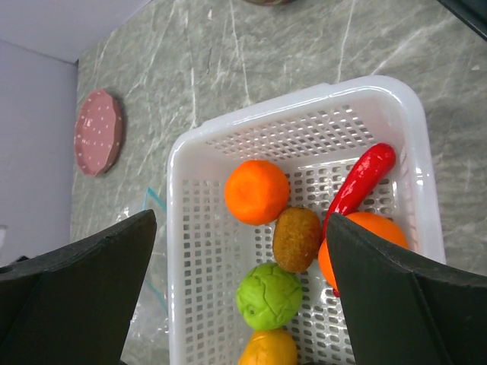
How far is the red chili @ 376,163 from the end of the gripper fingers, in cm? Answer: roughly 17.3 centimetres
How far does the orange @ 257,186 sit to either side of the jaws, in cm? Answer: right 1.3 centimetres
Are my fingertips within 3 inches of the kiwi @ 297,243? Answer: no
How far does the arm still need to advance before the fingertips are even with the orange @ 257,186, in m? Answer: roughly 0.118 metres
